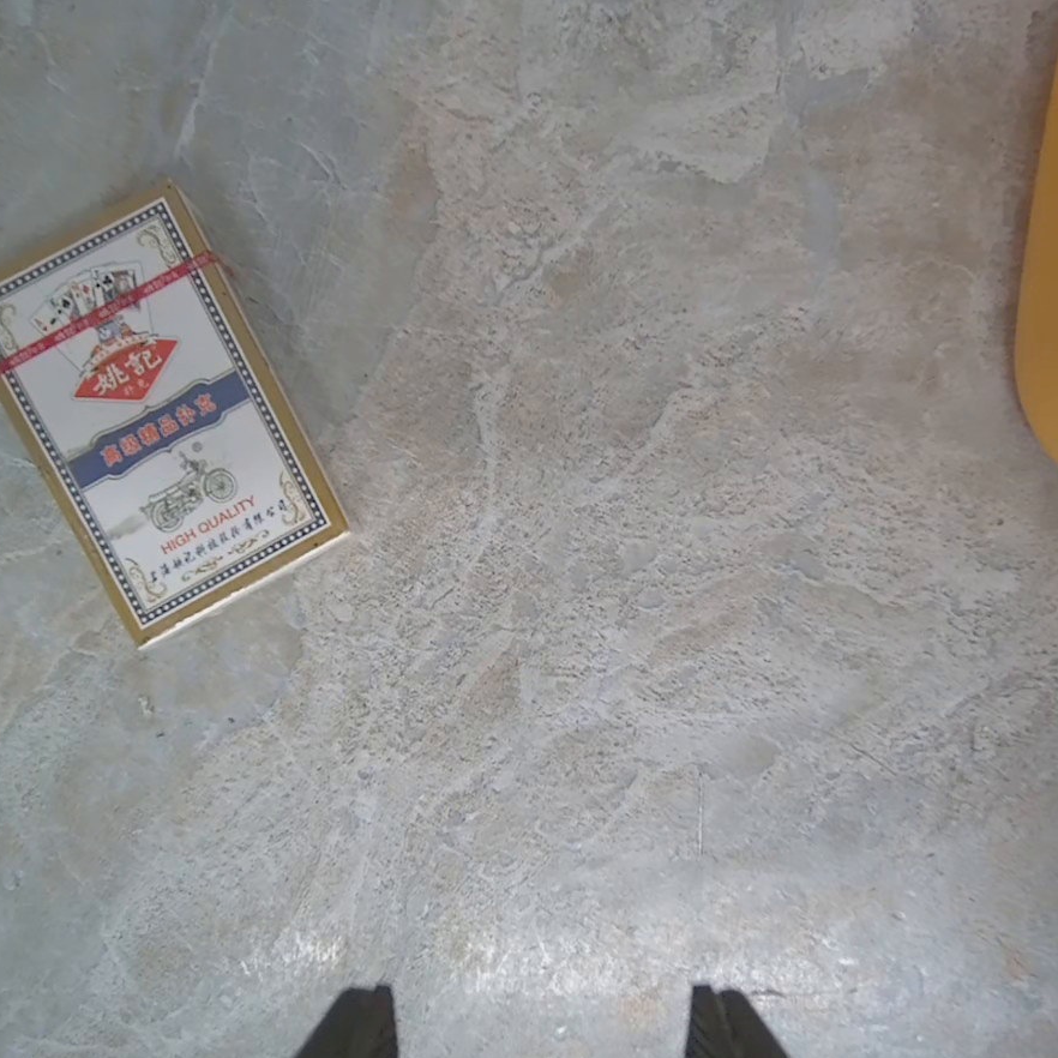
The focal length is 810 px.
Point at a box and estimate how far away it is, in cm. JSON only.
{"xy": [103, 328], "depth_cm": 18.6}
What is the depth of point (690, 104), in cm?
21.3
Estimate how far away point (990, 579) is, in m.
0.23
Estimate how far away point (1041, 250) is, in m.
0.21
